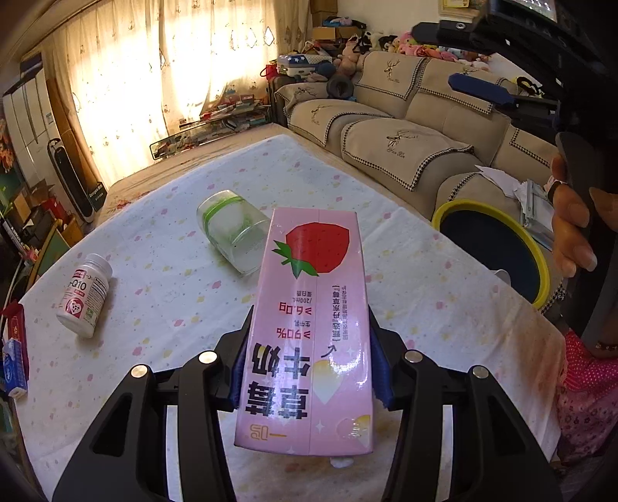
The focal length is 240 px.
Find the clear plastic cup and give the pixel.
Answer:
[232,236]

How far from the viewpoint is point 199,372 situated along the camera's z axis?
66mm

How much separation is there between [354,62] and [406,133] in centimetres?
132.5

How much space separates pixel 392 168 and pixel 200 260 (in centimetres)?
108.9

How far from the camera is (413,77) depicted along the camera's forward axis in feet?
4.117

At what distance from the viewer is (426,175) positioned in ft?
3.019

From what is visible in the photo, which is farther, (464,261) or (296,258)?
(464,261)

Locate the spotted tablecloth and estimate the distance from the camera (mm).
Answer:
(174, 278), 210 mm

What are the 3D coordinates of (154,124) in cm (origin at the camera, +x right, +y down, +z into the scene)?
(-162.0, -138.4, 186.5)

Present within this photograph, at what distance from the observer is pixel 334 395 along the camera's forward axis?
2.85 inches

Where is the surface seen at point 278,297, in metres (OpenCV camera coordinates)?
(-0.012, 0.018, 0.098)

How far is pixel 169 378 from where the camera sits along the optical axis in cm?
6.7

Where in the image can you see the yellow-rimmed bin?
[541, 267]

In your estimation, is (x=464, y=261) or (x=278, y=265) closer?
(x=278, y=265)

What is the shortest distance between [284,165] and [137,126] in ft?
8.450

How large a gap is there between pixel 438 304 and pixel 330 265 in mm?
132

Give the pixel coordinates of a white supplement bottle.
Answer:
(85,295)

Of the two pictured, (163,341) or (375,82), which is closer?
(163,341)

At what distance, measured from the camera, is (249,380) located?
74 millimetres

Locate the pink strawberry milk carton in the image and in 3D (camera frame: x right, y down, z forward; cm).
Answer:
[309,328], at (0.1, 2.9, 9.0)

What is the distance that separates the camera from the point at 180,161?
1758mm

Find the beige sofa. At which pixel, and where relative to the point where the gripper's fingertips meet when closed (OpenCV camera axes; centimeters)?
(406, 147), offset (48.2, -55.5, 86.7)

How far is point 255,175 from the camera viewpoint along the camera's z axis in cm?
30.8
